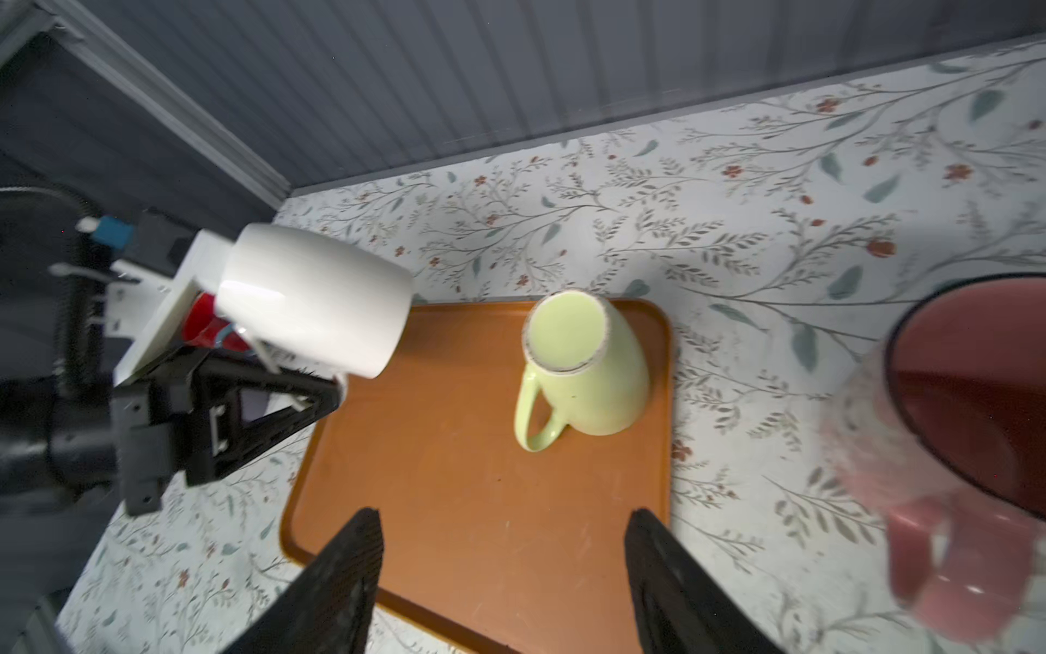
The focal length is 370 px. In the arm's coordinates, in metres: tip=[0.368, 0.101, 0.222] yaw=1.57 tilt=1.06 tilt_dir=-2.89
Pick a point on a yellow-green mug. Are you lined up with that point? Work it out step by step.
Yellow-green mug: at (586, 364)
Where the gripper would land if lowered straight down: (629, 550)
Gap right in the picture ≈ 0.005 m, ignoring height (the point only appears left of the landing spot because of the viewpoint)
Gap up in the picture ≈ 0.085 m
Picture right, in the arm's axes = (cos(yaw), sin(yaw)) = (cos(1.57), sin(1.57)) = (0.001, 1.000)
Picture up, in the arm's axes = (-sin(yaw), cos(yaw)) = (-1.000, 0.001)
Move = gap right * picture right + gap up * picture up = 0.005 * (0.001, 1.000) + 0.085 * (-1.000, 0.001) = (-0.085, 0.005) m
Goal = tip + move = (0.368, 0.101) + (-0.085, 0.005) = (0.283, 0.106) m
Length of the move = sqrt((-0.085)^2 + 0.005^2) = 0.085 m
Lined up (within 0.02 m)? 0.085 >= 0.02, so no
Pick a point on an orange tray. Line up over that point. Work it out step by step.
Orange tray: at (503, 523)
Where the gripper would land if lowered straight down: (629, 550)
Gap right in the picture ≈ -0.097 m
Gap up in the picture ≈ 0.017 m
Picture right, in the arm's axes = (cos(yaw), sin(yaw)) = (cos(1.57), sin(1.57)) = (0.001, 1.000)
Picture up, in the arm's axes = (-sin(yaw), cos(yaw)) = (-1.000, 0.001)
Move = gap right * picture right + gap up * picture up = -0.097 * (0.001, 1.000) + 0.017 * (-1.000, 0.001) = (-0.017, -0.097) m
Goal = tip + move = (0.368, 0.101) + (-0.017, -0.097) = (0.351, 0.004) m
Length of the move = sqrt((-0.017)^2 + (-0.097)^2) = 0.098 m
Lined up already (within 0.02 m)? 0.098 >= 0.02, so no
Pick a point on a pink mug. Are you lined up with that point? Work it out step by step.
Pink mug: at (902, 450)
Where the gripper would land if lowered straight down: (629, 550)
Gap right in the picture ≈ 0.126 m
Gap up in the picture ≈ 0.029 m
Picture right, in the arm's axes = (cos(yaw), sin(yaw)) = (cos(1.57), sin(1.57)) = (0.001, 1.000)
Picture up, in the arm's axes = (-sin(yaw), cos(yaw)) = (-1.000, 0.001)
Move = gap right * picture right + gap up * picture up = 0.126 * (0.001, 1.000) + 0.029 * (-1.000, 0.001) = (-0.029, 0.126) m
Goal = tip + move = (0.368, 0.101) + (-0.029, 0.126) = (0.339, 0.227) m
Length of the move = sqrt((-0.029)^2 + 0.126^2) = 0.129 m
Lined up (within 0.02 m)? 0.129 >= 0.02, so no
